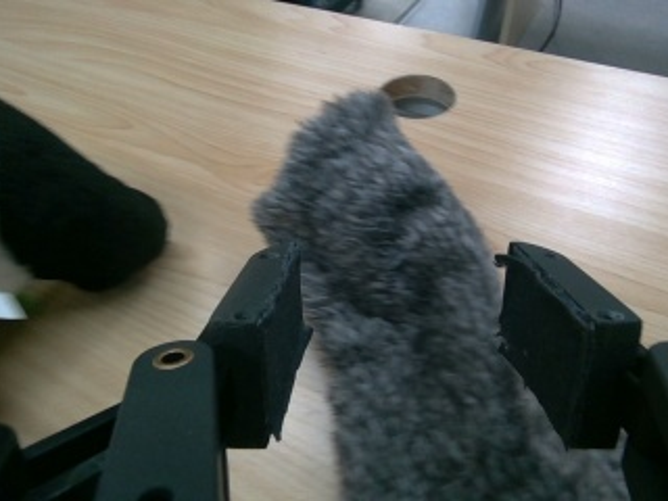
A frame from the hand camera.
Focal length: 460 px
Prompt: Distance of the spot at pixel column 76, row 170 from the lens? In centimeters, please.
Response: 17.0 cm or so.

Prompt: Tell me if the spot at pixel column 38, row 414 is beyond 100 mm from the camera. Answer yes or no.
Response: Yes

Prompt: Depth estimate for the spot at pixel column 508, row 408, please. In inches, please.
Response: Roughly 4.3 in from the viewpoint.

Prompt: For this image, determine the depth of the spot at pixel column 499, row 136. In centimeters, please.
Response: About 25.7 cm from the camera.

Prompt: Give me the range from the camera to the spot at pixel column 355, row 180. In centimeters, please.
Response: The spot at pixel column 355, row 180 sits about 14.4 cm away.

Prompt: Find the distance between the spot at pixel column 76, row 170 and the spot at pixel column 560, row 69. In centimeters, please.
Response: My estimate is 29.0 cm.

